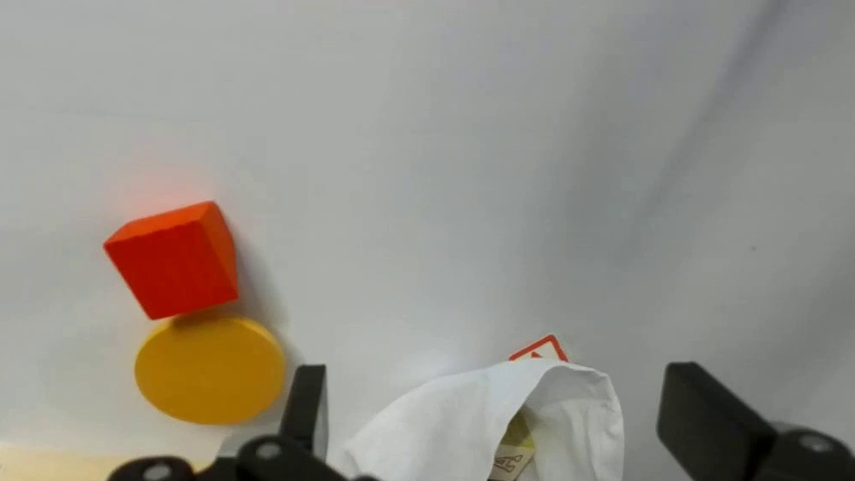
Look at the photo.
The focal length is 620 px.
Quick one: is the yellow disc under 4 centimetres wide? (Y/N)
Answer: N
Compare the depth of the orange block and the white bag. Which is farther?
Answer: the white bag
